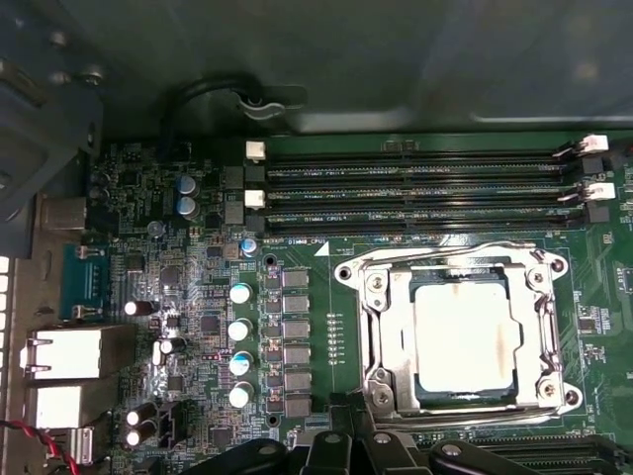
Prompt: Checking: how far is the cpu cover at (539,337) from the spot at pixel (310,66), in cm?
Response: I get 14.2 cm.

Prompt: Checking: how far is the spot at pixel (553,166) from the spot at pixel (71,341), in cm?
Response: I get 20.8 cm.

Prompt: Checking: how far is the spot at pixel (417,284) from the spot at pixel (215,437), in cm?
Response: I get 10.5 cm.

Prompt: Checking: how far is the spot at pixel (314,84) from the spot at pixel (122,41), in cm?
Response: I get 6.5 cm.

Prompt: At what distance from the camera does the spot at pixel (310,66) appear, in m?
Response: I'd estimate 0.134 m.

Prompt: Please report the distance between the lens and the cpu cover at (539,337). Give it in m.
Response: The cpu cover at (539,337) sits about 0.162 m away.

